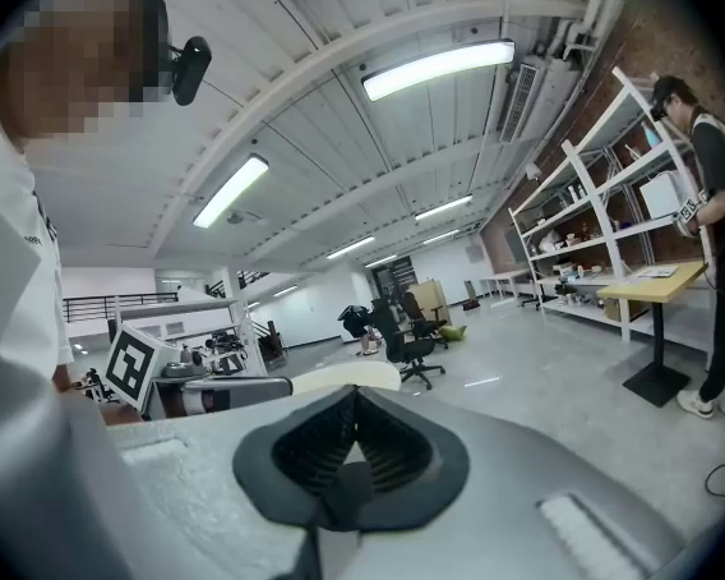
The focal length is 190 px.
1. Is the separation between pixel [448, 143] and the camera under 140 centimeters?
no
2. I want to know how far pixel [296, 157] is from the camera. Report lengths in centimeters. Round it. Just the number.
181
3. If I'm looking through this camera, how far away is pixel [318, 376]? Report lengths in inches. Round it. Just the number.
48
